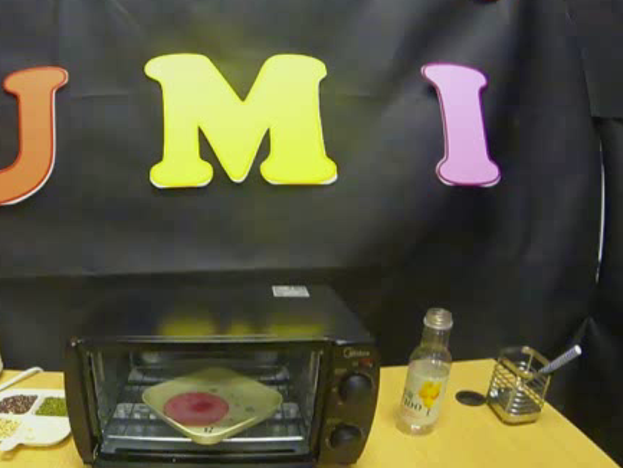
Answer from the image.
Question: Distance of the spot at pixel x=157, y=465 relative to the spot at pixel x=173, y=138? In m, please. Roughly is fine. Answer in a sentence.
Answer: The spot at pixel x=157, y=465 lies at a distance from the spot at pixel x=173, y=138 of about 0.59 m.

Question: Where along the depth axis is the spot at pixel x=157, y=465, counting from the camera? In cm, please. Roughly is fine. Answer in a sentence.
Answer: The spot at pixel x=157, y=465 sits 41 cm from the camera.

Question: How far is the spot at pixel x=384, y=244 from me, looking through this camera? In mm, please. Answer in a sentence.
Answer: Measured from the camera, the spot at pixel x=384, y=244 is 845 mm away.

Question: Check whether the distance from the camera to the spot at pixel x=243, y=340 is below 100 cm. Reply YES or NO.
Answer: YES

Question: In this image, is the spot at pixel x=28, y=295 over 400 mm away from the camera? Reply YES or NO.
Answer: YES

